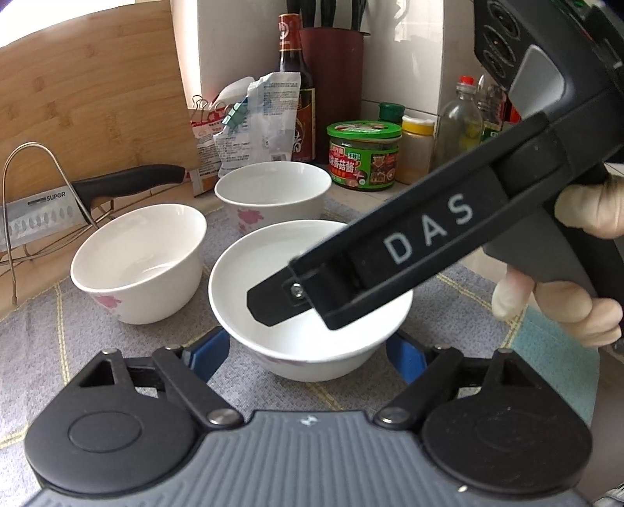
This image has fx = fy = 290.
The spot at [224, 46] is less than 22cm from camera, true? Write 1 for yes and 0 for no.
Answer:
0
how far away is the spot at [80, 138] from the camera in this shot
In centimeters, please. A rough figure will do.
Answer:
22cm.
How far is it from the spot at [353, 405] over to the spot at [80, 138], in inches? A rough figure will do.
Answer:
14in.
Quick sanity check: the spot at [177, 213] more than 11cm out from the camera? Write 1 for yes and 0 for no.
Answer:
1
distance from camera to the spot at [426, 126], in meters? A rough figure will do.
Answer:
0.36m.
